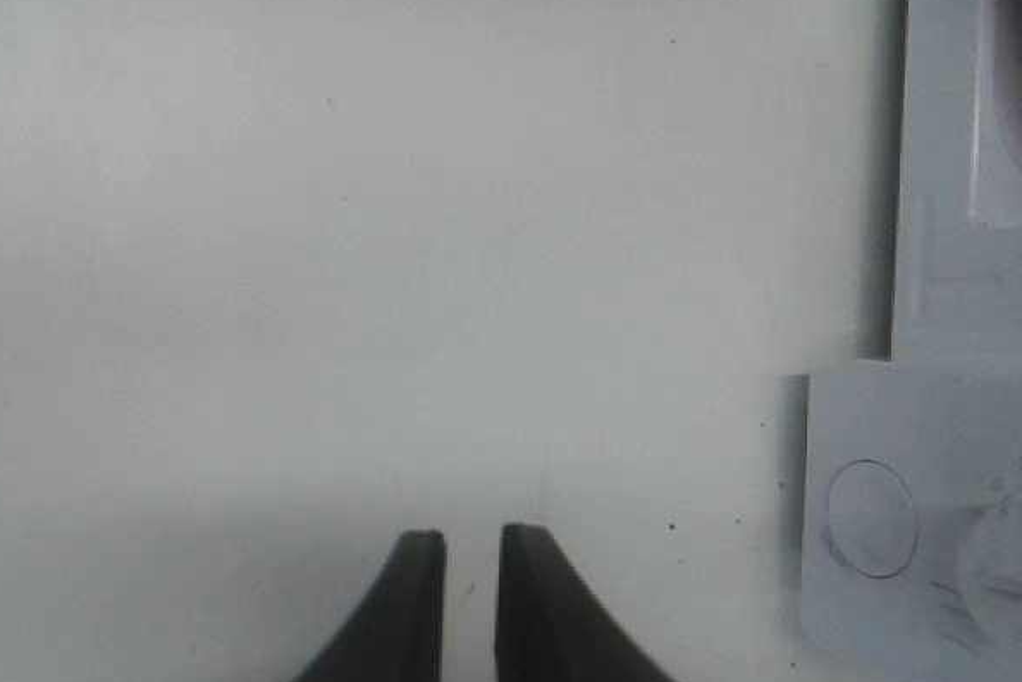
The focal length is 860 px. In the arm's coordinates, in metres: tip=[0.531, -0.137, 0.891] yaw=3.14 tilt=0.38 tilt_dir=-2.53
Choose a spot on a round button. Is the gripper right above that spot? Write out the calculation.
Round button: at (871, 505)
Going straight down, the gripper lands at: (311, 401)
Gap right in the picture ≈ 0.162 m
Gap up in the picture ≈ -0.033 m
Picture right, in the arm's axes = (cos(yaw), sin(yaw)) = (cos(3.14), sin(3.14)) = (-1.000, 0.002)
Picture up, in the arm's axes = (-sin(yaw), cos(yaw)) = (-0.002, -1.000)
Move = gap right × picture right + gap up × picture up = 0.162 × (-1.000, 0.002) + (-0.033) × (-0.002, -1.000) = (-0.162, 0.033) m
Goal = tip + move = (0.531, -0.137) + (-0.162, 0.033) = (0.369, -0.104) m
Length of the move = √((-0.162)² + 0.033²) = 0.165 m
Lined up (within 0.02 m)? 0.165 ≥ 0.02, so no
